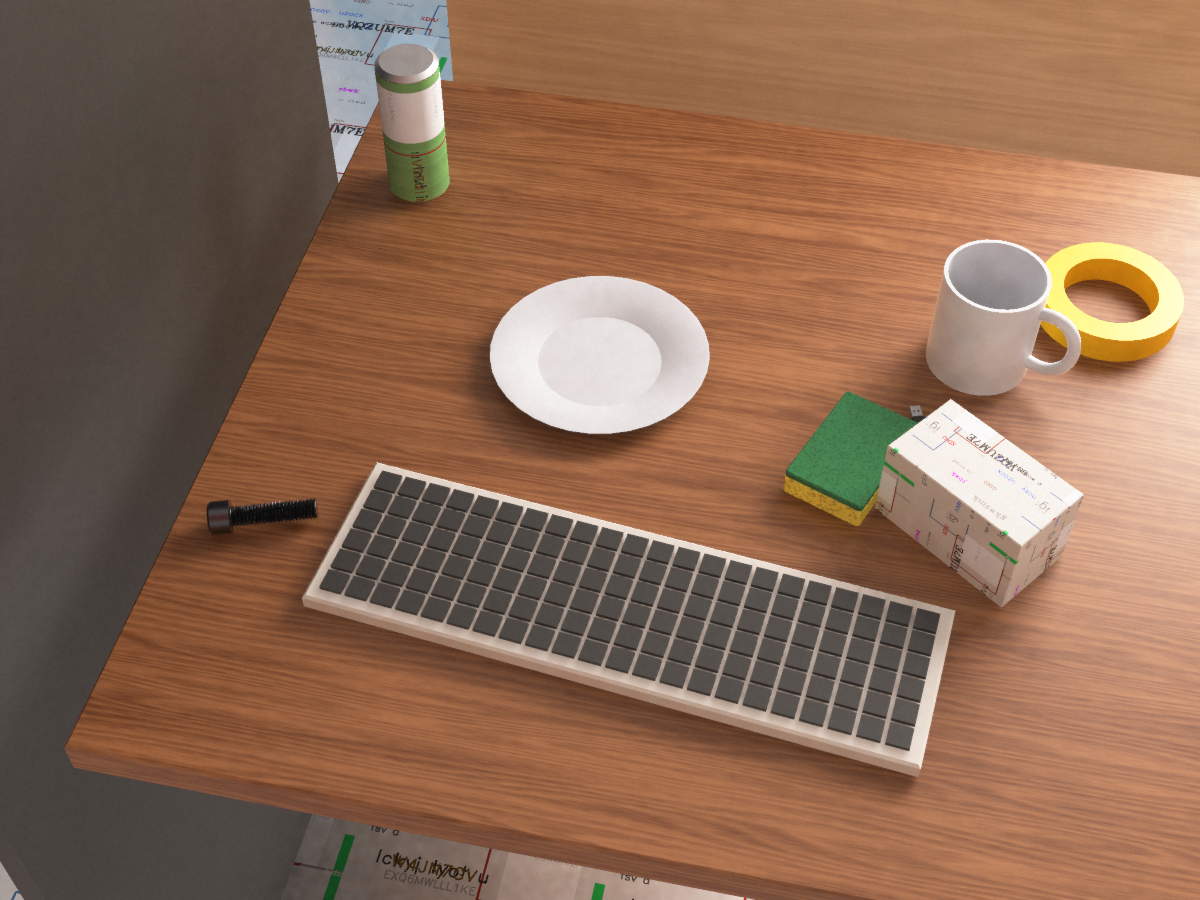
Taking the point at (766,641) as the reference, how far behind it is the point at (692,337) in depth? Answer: 7.6 in
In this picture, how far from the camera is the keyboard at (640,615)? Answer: 43.1 in
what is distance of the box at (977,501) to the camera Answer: 43.0 in
